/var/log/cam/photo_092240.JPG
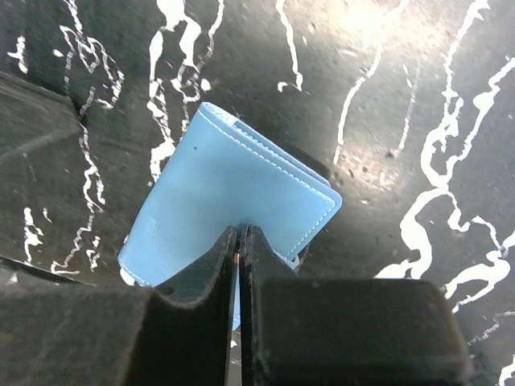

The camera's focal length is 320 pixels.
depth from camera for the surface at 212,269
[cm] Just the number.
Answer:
8.9
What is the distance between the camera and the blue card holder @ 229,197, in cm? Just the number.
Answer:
14.6
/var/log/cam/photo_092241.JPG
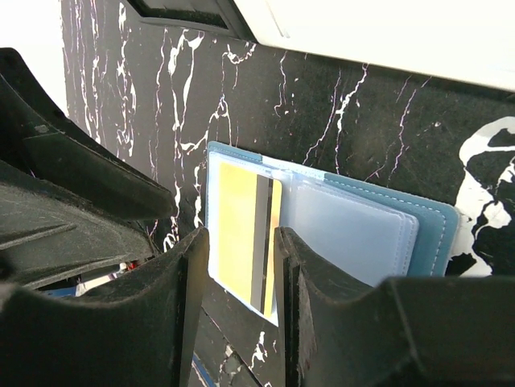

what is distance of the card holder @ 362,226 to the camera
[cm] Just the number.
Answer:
13.4
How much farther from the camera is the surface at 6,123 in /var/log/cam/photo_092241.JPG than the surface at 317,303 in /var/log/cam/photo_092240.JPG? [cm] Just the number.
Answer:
12.3
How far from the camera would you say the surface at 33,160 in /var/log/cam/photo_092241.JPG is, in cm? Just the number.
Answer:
16.3
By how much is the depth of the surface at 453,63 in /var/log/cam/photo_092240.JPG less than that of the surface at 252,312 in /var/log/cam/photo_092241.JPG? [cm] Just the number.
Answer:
8.8
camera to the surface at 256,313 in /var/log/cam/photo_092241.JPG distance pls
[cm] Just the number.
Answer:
21.6
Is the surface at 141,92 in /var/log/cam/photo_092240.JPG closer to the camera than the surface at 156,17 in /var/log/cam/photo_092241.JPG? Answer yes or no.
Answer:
Yes.
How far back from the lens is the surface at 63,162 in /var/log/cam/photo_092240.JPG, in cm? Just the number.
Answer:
17.1
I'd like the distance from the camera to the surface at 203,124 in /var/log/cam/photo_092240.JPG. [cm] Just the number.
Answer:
13.5
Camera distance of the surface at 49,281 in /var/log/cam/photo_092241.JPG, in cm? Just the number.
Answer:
14.5
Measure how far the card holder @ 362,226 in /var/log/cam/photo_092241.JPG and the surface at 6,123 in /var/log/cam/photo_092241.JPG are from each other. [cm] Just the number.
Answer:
17.7
